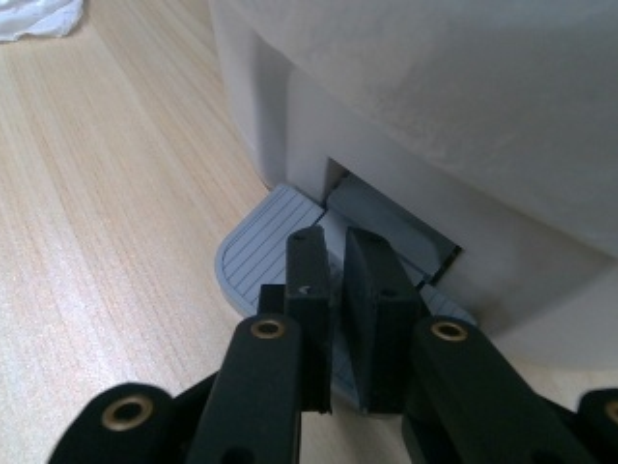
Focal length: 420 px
dist the grey pedal at pixel (263, 258) to the spot at pixel (174, 84) = 99 mm
estimated depth of the grey pedal at pixel (263, 258) = 98 mm
d(the spot at pixel (74, 188), the spot at pixel (319, 374)) = 108 mm
depth offset the spot at pixel (174, 84) relative to the spot at pixel (74, 188) = 26 mm
depth at the spot at pixel (591, 381) = 119 mm
which nearer the spot at pixel (319, 374) vs the spot at pixel (335, 412) = the spot at pixel (319, 374)
the spot at pixel (43, 28) distance from viewpoint = 169 mm
